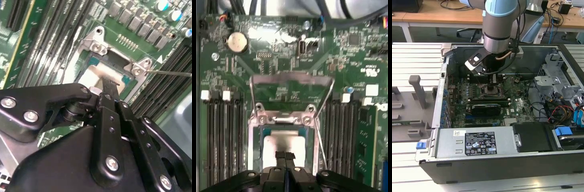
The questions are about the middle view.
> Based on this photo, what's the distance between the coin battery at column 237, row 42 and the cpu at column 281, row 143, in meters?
Somewhere around 0.113 m.
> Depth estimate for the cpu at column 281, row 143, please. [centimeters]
Roughly 16.4 cm from the viewpoint.
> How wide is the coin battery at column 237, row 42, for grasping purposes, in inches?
I'd estimate 0.8 in.
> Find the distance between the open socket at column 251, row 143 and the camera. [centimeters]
Maybe 17.0 cm.
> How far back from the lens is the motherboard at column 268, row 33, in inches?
It's about 6.6 in away.
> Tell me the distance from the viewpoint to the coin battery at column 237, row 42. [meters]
It's roughly 0.161 m from the lens.
